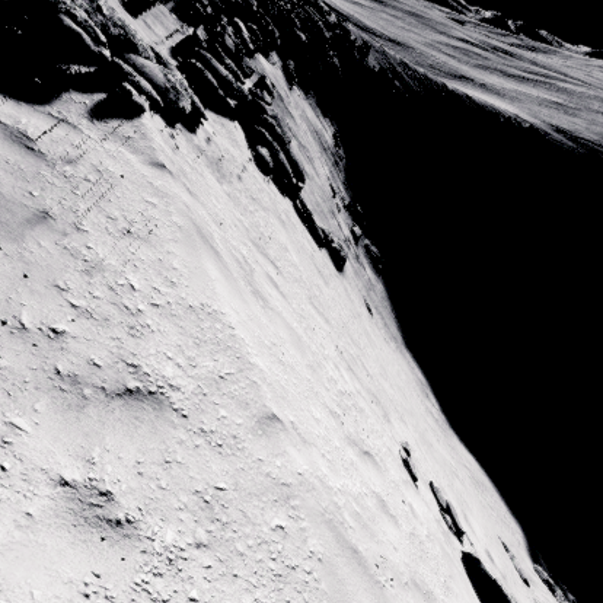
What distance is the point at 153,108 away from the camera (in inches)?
328

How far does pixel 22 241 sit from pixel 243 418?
2.62m

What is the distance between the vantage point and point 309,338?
8.69 meters

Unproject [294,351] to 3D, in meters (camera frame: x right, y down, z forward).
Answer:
(-0.12, 0.80, 7.33)

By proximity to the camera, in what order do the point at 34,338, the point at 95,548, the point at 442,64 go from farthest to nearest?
the point at 442,64, the point at 34,338, the point at 95,548

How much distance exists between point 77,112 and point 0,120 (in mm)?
1522

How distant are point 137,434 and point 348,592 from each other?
88.5 inches

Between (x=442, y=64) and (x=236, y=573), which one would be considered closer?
(x=236, y=573)

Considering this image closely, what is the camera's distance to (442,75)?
71.9 meters

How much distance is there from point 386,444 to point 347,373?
163cm

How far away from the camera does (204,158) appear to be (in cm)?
959

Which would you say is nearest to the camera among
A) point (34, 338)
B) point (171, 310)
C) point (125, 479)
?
point (125, 479)

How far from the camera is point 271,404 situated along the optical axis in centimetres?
493

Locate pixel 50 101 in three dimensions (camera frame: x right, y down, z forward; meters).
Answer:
(-3.42, -2.71, 6.20)

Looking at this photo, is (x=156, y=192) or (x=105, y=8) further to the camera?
(x=105, y=8)

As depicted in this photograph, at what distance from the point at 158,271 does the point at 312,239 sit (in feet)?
34.9

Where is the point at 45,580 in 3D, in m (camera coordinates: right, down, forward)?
(-1.40, 1.53, 2.45)

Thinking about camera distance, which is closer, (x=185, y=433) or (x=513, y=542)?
(x=185, y=433)

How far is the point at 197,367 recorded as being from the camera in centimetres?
453

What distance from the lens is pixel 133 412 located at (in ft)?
12.1

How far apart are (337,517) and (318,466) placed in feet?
1.90

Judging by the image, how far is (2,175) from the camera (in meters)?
4.49

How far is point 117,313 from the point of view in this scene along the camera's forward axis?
14.1 ft
